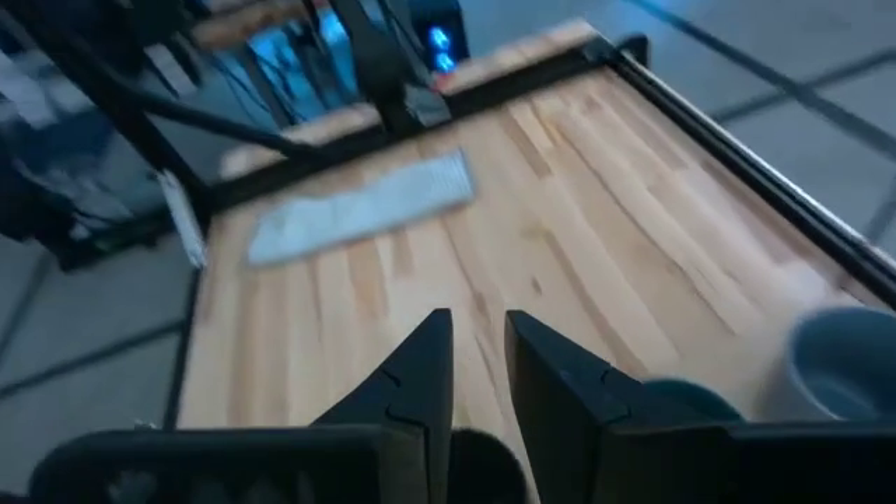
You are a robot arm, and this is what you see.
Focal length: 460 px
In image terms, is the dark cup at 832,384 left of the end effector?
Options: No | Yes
No
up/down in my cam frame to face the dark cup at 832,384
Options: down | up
down
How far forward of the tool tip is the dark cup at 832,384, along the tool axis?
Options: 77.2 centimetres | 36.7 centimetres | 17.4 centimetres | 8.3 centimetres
17.4 centimetres
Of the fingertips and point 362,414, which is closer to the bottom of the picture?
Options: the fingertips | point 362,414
point 362,414
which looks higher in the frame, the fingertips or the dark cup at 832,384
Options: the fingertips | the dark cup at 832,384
the fingertips
